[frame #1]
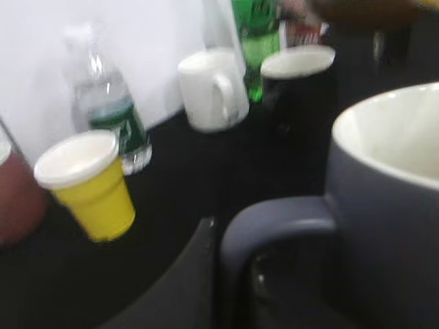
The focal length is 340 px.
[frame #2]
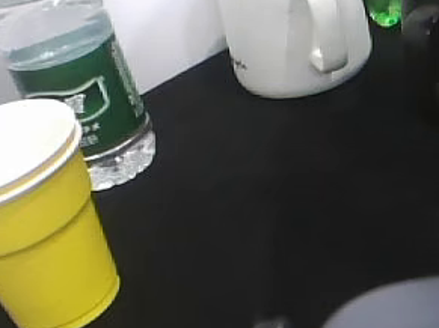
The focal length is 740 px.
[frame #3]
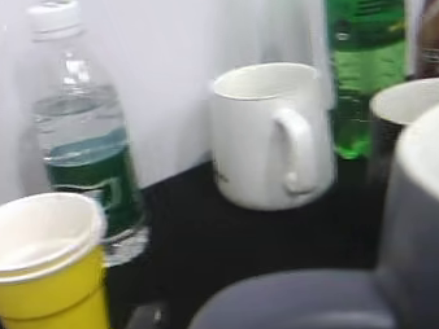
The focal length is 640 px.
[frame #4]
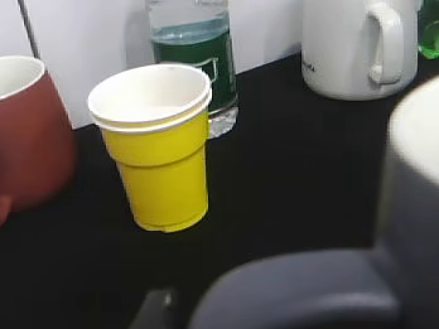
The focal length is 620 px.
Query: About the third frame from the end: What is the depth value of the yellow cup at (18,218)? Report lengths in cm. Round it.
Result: Roughly 29 cm.
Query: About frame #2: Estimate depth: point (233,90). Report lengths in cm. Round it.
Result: Around 47 cm.
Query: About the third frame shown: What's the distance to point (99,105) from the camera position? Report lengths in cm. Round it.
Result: That's 39 cm.
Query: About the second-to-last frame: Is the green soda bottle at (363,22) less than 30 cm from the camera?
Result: no
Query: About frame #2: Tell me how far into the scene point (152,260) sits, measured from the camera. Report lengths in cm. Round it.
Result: Point (152,260) sits about 34 cm away.
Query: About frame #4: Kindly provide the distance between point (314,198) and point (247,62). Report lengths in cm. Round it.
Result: Close to 21 cm.
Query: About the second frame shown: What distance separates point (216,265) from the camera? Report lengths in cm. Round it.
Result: The camera is 33 cm from point (216,265).
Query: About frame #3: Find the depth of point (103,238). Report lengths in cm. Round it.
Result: 40 cm.
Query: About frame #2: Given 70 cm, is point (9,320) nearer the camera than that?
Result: yes
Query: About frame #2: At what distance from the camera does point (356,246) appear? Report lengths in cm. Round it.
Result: 31 cm or so.
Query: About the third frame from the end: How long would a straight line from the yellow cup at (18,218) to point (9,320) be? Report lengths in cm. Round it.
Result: approx 7 cm
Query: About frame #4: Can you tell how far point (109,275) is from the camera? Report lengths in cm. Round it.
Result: I'd estimate 34 cm.
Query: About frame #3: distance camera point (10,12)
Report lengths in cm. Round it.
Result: Estimated at 42 cm.
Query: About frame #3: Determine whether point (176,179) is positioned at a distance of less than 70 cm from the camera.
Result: yes
